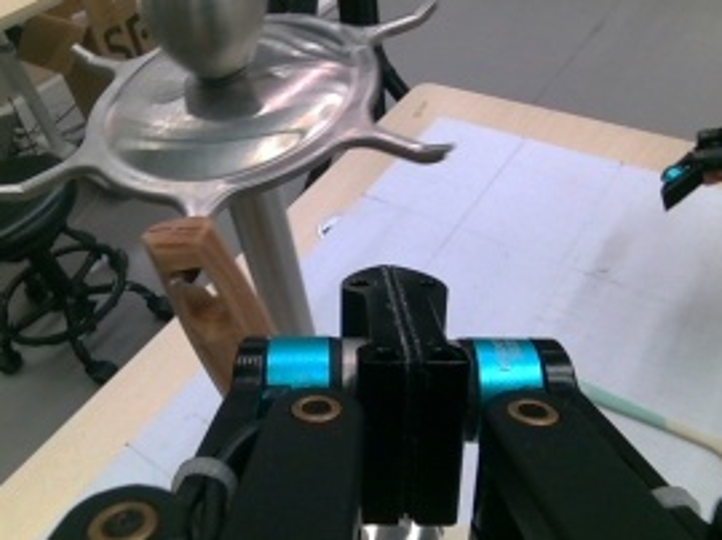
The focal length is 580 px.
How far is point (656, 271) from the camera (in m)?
0.594
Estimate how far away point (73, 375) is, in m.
1.398
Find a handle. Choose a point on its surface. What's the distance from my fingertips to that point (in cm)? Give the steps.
Where the fingertips would meet: pixel (381, 326), depth ≈ 11.4 cm
Handle: pixel (220, 311), depth ≈ 13.8 cm
Ahead = object depth − fingertip depth = 13.8 − 11.4 = 2.4 cm
Right of the fingertips ≈ -3.6 cm
Down from the fingertips ≈ -0.2 cm
Total distance = √(ahead² + right² + down²) = √(2.4² + (-3.6)² + (-0.2)²) = 4.3 cm
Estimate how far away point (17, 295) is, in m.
1.548
